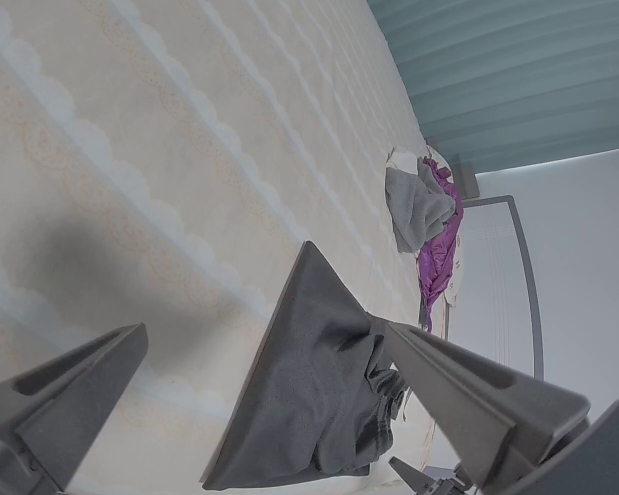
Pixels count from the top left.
From where the picture was taken, the spot at 398,269 is about 0.51 meters away.
From the spot at 153,46 to the spot at 141,164 it is 0.08 meters.
Looking through the camera, the spot at 305,43 is about 0.28 meters away.
Between the spot at 65,152 and the spot at 144,367, the nearer to the camera turns out to be the spot at 65,152.
The camera sees the spot at 141,164 at a depth of 0.11 meters.
The distance between the lens and the spot at 153,46 is 0.11 meters.
